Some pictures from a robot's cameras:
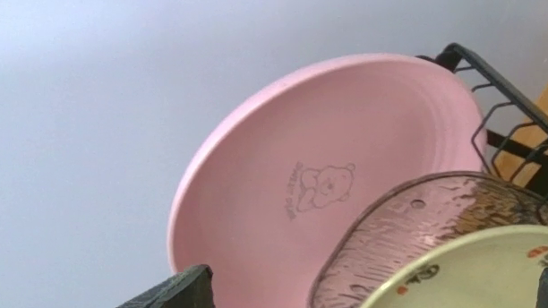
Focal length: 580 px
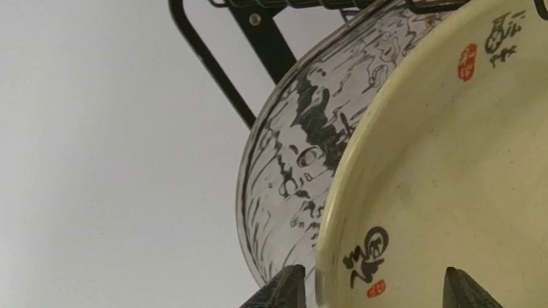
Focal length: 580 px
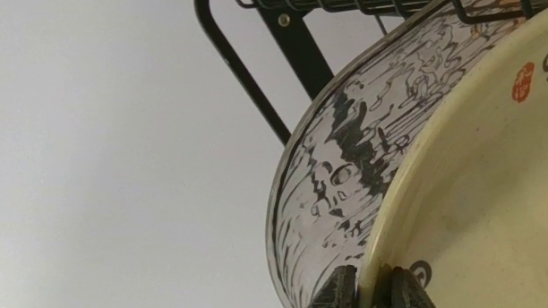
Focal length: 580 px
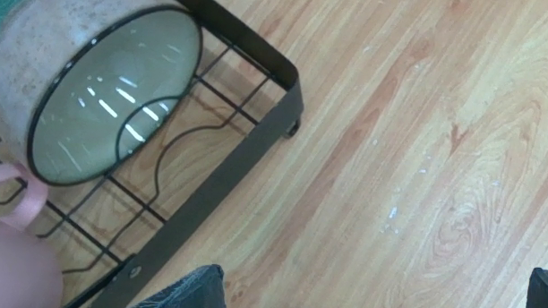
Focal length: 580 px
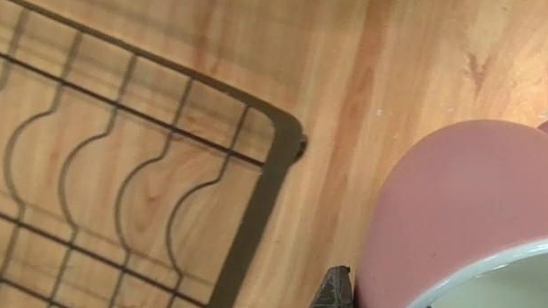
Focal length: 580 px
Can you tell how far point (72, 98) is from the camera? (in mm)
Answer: 391
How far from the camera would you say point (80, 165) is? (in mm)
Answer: 390
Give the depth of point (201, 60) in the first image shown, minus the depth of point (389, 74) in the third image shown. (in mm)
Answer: 324
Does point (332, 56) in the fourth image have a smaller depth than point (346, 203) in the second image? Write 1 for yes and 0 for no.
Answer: 0
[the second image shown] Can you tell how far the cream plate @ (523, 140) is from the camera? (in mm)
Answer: 186
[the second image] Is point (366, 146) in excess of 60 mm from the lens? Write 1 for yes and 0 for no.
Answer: 1
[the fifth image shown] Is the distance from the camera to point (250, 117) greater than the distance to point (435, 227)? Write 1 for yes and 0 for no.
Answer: 1
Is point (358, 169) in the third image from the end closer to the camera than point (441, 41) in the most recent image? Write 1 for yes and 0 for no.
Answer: 1
